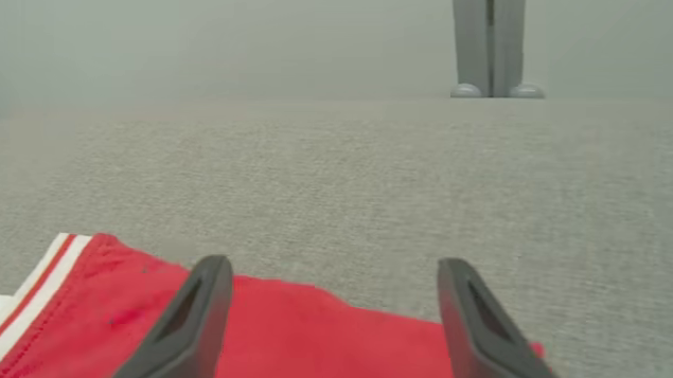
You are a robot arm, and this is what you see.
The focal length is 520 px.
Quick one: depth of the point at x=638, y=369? 17.2 cm
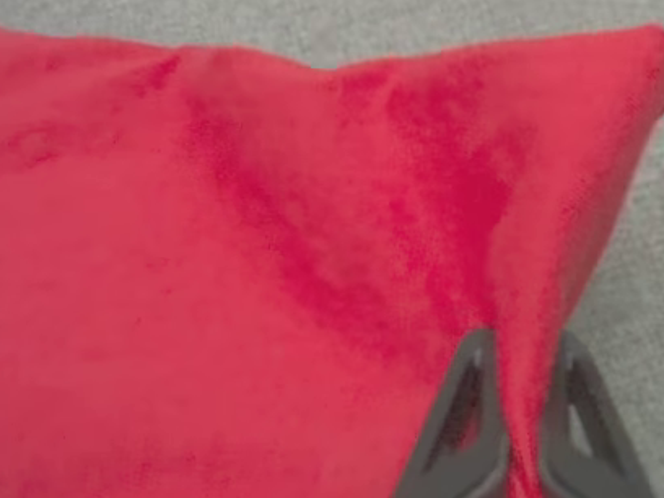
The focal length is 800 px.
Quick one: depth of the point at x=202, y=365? 11.4 cm
